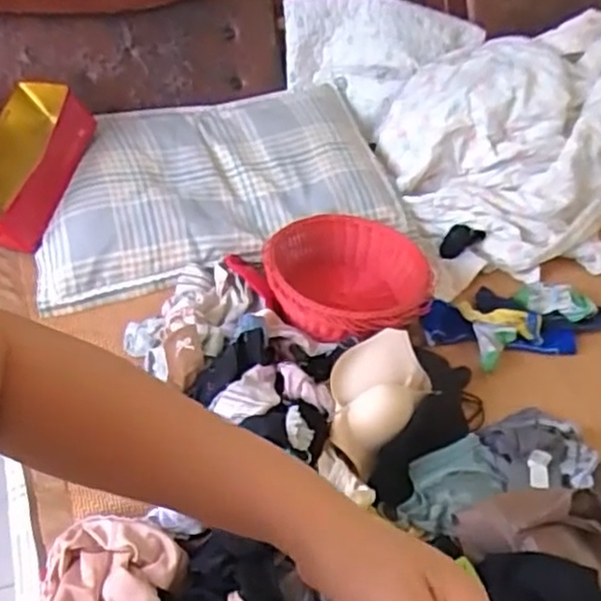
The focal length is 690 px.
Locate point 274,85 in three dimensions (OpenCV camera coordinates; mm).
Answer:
(-56, -442, 1483)

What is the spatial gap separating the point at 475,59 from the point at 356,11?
0.833 ft

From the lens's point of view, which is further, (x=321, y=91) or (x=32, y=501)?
(x=321, y=91)

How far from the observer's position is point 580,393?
3.792ft

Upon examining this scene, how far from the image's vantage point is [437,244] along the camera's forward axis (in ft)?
4.385

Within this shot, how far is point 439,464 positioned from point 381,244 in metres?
0.427

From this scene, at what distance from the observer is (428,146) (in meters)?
1.377

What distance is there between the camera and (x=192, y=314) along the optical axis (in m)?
1.081

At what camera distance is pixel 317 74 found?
1.512 m

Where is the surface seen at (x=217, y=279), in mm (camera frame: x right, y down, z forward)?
(-145, -35, 1205)

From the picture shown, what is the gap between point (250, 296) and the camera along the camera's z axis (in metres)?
1.153

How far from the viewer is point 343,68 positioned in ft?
4.875

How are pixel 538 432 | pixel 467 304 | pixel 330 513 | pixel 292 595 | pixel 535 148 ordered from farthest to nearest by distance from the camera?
pixel 535 148, pixel 467 304, pixel 538 432, pixel 292 595, pixel 330 513

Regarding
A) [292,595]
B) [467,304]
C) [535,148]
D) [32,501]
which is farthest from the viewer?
[535,148]

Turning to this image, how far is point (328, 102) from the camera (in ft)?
4.653

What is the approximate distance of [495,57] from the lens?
54.94 inches

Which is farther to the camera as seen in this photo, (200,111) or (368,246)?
(200,111)

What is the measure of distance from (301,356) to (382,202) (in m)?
0.363

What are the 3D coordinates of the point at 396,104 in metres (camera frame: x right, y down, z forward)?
(0.189, -0.391, 1.450)

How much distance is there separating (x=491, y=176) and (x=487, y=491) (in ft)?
2.191

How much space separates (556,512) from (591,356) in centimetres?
41.3

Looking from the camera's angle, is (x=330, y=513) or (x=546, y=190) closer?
(x=330, y=513)

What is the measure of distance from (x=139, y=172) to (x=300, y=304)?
0.417m
